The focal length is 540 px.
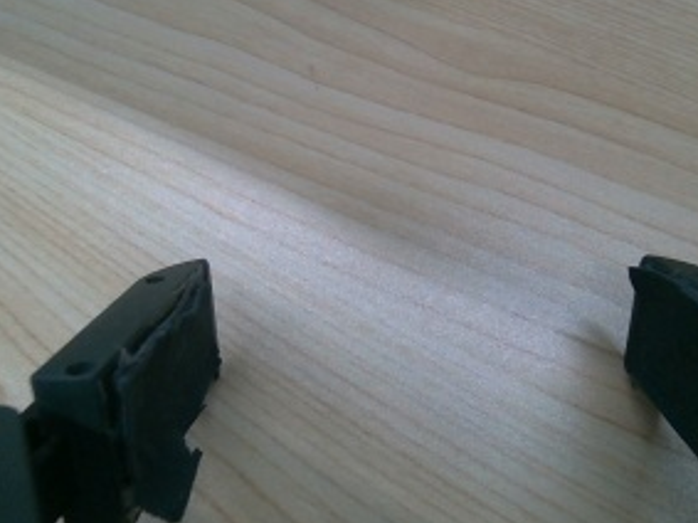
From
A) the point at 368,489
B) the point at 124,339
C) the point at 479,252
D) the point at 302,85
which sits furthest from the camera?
the point at 302,85

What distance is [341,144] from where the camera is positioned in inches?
5.10

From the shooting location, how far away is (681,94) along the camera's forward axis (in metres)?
0.134

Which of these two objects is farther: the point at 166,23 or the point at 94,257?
the point at 166,23

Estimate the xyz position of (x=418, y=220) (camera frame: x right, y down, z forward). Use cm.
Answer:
(1.6, -0.9, 11.9)

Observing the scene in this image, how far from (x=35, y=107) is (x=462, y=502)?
5.34 inches

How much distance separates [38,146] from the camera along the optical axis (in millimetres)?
133

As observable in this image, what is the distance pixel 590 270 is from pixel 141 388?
0.090 metres

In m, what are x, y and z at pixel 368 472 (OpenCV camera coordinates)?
(0.004, 0.037, 0.095)

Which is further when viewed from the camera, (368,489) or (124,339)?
(368,489)

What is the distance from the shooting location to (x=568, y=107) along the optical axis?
13.3 cm

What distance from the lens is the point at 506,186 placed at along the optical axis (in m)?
0.122

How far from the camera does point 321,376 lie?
4.07 inches

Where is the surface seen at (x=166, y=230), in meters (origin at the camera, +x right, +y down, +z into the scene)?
(-0.040, -0.007, 0.120)

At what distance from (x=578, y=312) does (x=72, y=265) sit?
106 mm

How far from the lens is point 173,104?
0.451ft

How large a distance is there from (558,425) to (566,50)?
101mm

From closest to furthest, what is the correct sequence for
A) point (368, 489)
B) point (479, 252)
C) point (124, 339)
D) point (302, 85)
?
point (124, 339)
point (368, 489)
point (479, 252)
point (302, 85)

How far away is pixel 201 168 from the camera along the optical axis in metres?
0.128

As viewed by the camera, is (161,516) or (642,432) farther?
(642,432)

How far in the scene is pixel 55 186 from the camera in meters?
0.127

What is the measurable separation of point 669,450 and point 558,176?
0.062 m

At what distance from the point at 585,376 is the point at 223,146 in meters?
0.095
